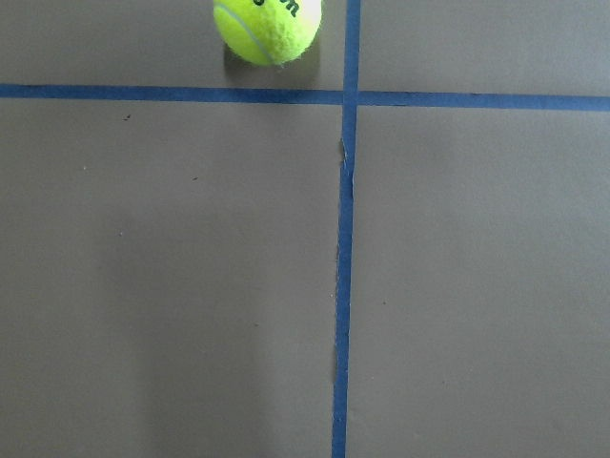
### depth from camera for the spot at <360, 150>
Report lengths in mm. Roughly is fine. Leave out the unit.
317

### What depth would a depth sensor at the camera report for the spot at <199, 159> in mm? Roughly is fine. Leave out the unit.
319

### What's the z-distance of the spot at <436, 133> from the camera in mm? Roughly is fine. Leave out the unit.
315

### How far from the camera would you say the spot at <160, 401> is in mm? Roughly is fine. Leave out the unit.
328

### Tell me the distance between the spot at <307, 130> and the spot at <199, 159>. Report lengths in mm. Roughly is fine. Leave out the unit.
81

